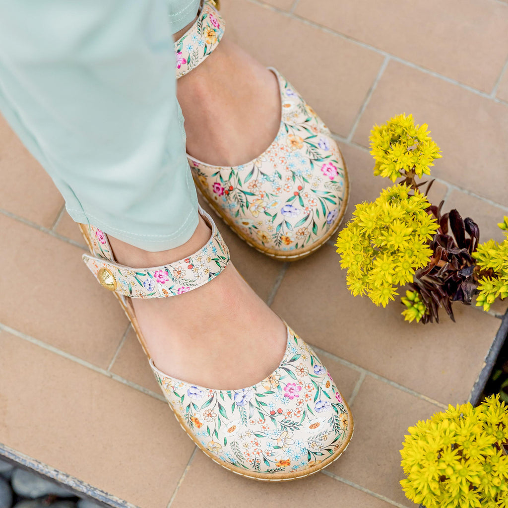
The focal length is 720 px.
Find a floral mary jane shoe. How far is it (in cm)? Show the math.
Position in the image: (248, 414)
Edges: (83, 225), (321, 467)
Apparent size = sqrt((321 - 83)^2 + (467 - 225)^2) = 339 px
Physical size ≈ 22.8 cm
Depth = focal length * physical size / apparent size = 720 * 22.8 / 339 = 48.4 cm
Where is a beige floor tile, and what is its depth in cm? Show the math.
Position in the image: (385, 331)
Edges: (280, 288), (479, 370)
Apparent size = sqrt((479 - 280)^2 + (370 - 288)^2) = 215 px
Physical size ≈ 16.6 cm
Depth = focal length * physical size / apparent size = 720 * 16.6 / 215 = 55.6 cm
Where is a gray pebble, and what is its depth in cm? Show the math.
Position in the image: (35, 485)
Edges: (11, 479), (73, 495)
Apparent size = sqrt((73 - 11)^2 + (495 - 479)^2) = 64 px
Physical size ≈ 4.9 cm
Depth = focal length * physical size / apparent size = 720 * 4.9 / 64 = 55.1 cm
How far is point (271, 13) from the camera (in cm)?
62.3
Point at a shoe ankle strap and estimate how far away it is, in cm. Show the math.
Position in the image: (164, 274)
Edges: (99, 283), (229, 258)
Apparent size = sqrt((229 - 99)^2 + (283 - 258)^2) = 132 px
Physical size ≈ 8.3 cm
Depth = focal length * physical size / apparent size = 720 * 8.3 / 132 = 45.3 cm
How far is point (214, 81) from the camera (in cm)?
50.3
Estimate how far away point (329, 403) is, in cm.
49.1
